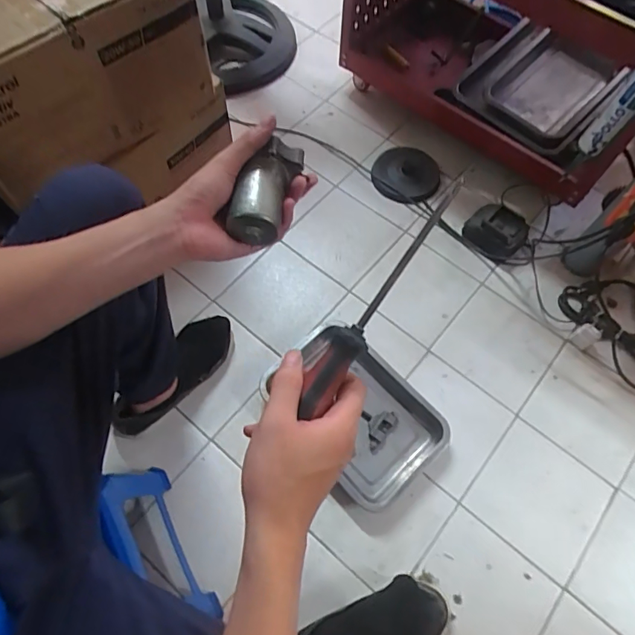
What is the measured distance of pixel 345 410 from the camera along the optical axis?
0.334 meters

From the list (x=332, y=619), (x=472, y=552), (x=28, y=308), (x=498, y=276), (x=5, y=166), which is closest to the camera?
(x=28, y=308)

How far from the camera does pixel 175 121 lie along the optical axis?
804 millimetres

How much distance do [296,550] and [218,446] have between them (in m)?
0.558

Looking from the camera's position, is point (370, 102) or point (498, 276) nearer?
point (498, 276)

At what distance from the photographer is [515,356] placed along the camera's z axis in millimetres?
907

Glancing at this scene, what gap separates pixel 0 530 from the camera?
0.348 metres

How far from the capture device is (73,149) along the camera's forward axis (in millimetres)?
680

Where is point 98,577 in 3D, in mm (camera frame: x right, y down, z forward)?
(-196, 232, 415)

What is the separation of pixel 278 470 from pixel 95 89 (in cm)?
61.8

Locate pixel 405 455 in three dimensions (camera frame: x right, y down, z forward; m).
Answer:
(0.156, 0.244, 0.822)

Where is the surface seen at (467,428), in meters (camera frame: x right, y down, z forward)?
(0.273, 0.202, 0.846)

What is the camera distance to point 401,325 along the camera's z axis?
918 millimetres

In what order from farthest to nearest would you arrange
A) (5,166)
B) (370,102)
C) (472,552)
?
1. (370,102)
2. (472,552)
3. (5,166)

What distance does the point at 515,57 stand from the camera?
40.10 inches

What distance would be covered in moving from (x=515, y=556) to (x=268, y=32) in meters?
1.238

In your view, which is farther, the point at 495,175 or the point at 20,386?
the point at 495,175

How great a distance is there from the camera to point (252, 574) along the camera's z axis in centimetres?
28.9

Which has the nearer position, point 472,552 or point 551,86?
point 472,552

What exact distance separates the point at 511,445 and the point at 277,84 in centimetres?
93.6

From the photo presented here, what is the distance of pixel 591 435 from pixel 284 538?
75.6cm

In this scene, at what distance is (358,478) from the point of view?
2.596 feet

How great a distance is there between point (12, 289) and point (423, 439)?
2.208ft
